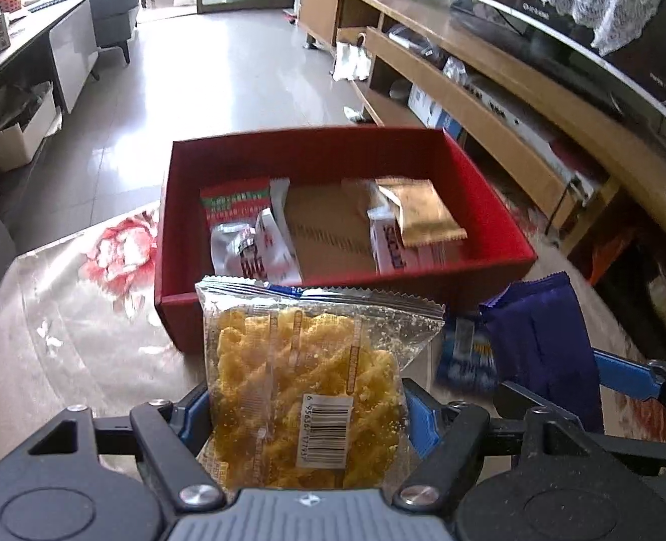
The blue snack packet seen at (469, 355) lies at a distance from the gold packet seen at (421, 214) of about 112 mm.
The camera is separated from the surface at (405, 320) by 136 mm.
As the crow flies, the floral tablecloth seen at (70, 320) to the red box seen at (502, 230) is 371 mm.
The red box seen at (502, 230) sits 299 mm from the camera.
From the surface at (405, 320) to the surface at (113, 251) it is 277 mm.
